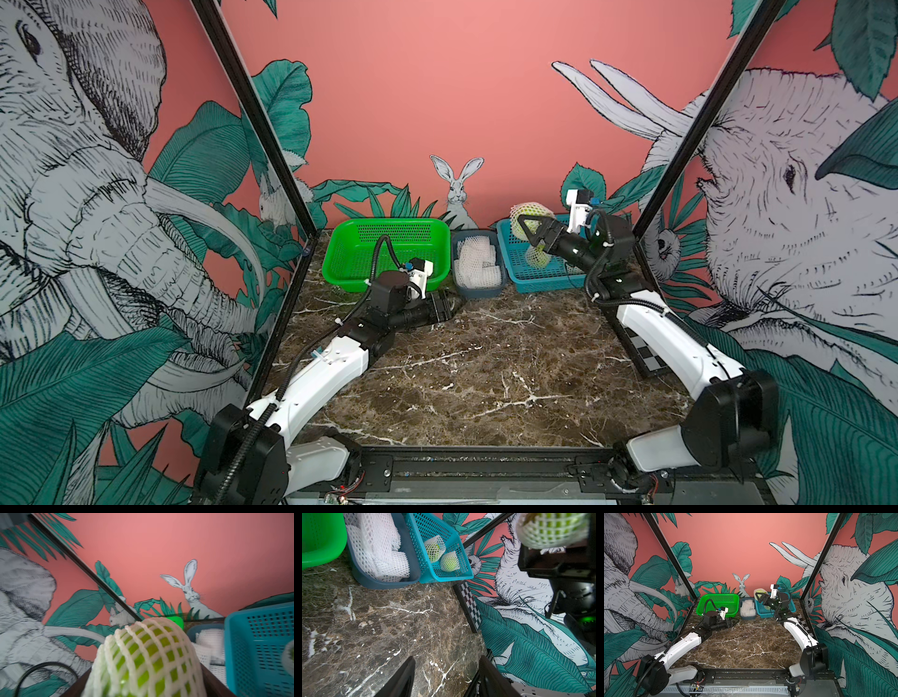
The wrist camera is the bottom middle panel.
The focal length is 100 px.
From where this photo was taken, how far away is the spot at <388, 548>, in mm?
I'd say 261 mm.

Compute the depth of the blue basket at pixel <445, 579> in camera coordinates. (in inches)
It's 13.2 in away.

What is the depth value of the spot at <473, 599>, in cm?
About 67.4 cm from the camera.

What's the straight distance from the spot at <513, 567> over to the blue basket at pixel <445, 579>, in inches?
Roughly 19.9 in.

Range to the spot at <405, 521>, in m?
Roughly 0.330 m.

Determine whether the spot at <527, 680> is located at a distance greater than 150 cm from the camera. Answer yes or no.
no

